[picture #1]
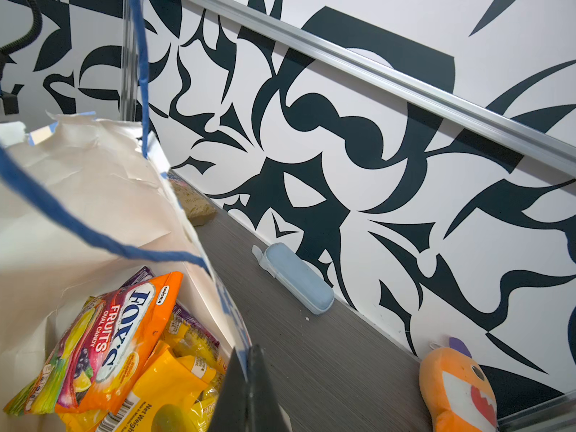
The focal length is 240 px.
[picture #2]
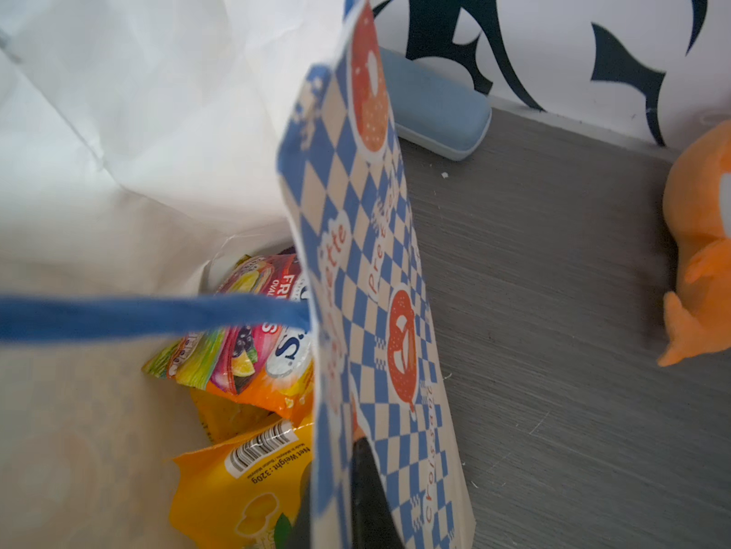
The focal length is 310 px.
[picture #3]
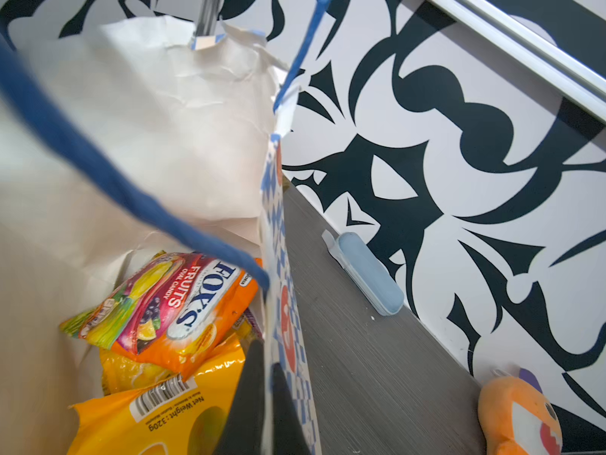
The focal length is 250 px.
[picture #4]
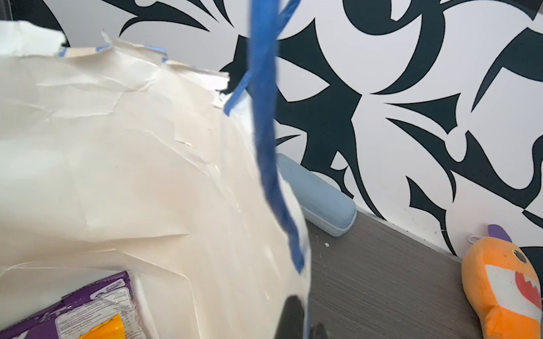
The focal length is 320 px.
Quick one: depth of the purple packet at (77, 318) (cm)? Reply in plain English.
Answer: Looks like 26.8 centimetres.
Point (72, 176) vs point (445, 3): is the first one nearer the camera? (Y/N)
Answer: Y
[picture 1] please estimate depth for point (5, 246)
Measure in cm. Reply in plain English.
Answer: Approximately 14.0 centimetres.
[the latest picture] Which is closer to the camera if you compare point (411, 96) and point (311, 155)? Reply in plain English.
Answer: Should be point (411, 96).
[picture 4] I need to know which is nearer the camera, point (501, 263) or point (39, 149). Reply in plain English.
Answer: The closer one is point (39, 149).
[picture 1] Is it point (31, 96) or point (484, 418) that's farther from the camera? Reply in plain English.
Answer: The more distant is point (31, 96).
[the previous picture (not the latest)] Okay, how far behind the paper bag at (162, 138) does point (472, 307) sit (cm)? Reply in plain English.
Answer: 39.7 centimetres more distance.
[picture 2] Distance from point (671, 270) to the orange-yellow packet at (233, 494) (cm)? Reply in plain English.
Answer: It comes to 43.8 centimetres.
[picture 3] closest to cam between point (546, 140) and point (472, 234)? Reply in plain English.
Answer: The nearer one is point (546, 140).
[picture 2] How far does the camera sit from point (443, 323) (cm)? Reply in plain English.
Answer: Around 31.3 centimetres.
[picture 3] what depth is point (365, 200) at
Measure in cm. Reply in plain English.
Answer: Roughly 60.6 centimetres from the viewpoint.
